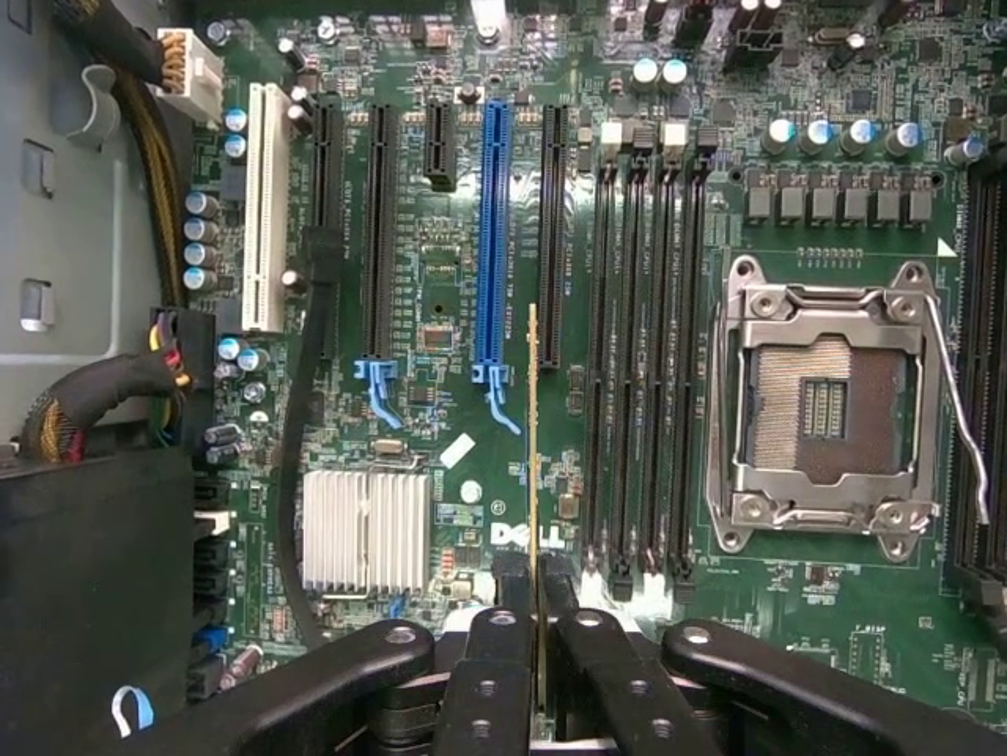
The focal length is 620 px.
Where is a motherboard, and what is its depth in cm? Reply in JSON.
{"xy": [663, 252], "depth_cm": 21.5}
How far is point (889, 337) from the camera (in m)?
0.20
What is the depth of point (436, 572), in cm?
22.7
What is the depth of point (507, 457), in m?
0.22
